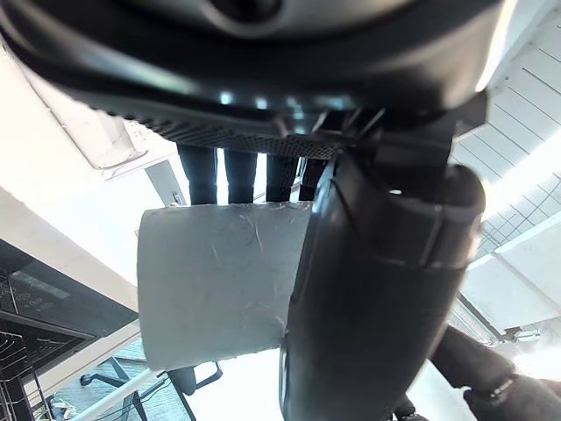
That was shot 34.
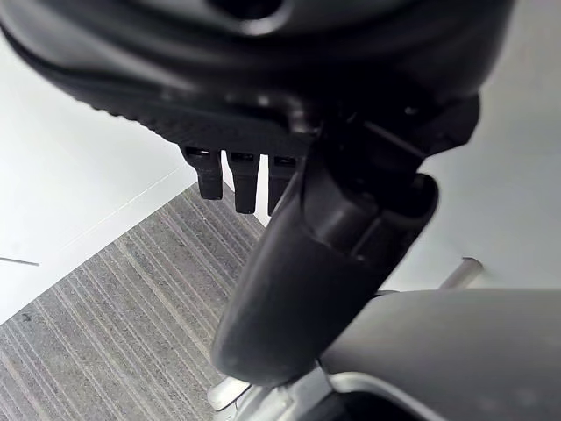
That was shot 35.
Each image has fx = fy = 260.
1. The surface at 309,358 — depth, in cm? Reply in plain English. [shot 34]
7.3cm.
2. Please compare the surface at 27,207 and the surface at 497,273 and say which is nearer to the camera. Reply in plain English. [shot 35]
The surface at 497,273, I think.
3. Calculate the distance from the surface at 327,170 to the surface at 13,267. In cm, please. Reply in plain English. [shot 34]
Close to 44.0cm.
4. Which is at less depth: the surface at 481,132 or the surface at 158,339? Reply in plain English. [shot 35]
The nearer one is the surface at 481,132.
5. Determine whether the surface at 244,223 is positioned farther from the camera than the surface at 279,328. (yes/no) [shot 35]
Yes
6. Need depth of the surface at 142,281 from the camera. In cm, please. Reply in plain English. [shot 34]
The surface at 142,281 sits about 10.5cm away.
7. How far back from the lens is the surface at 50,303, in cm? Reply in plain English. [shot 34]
It's about 43.9cm away.
